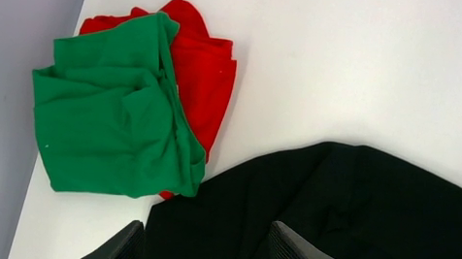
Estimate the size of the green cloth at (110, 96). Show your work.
Real size ≈ 21.2 cm
Opposite edges: (97, 33), (131, 196)
Size in the image = √((131 - 97)² + (196 - 33)²) = 167 px
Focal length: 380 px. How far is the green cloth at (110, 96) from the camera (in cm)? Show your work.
Depth = focal length × real size / size in the image = 380 × 21.2 / 167 = 48.2 cm
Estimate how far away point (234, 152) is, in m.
0.50
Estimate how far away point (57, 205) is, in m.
0.54
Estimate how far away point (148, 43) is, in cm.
44.4
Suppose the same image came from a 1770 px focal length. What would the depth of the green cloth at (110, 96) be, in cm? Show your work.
Depth = focal length × real size / size in the image = 1770 × 21.2 / 167 = 224.7 cm
